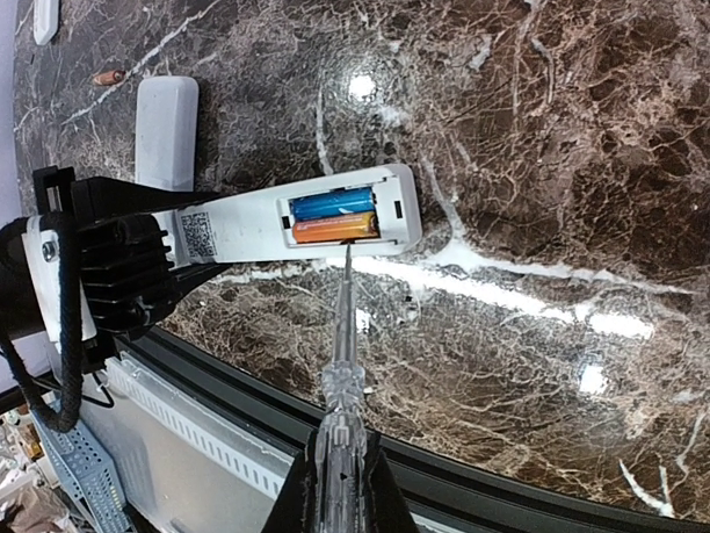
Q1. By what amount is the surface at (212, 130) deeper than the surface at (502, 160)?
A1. Close to 0.072 meters.

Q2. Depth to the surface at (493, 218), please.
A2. It's about 0.153 meters away.

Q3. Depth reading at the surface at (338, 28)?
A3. About 0.161 meters.

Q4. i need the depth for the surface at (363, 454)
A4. It's about 0.083 meters away.

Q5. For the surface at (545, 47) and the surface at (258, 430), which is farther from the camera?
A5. The surface at (258, 430) is the farther one.

